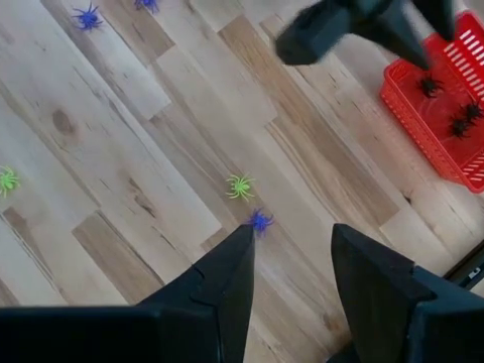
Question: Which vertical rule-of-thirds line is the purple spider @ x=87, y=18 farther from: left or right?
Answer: right

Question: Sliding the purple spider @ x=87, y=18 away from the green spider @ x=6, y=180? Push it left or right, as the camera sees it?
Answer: right

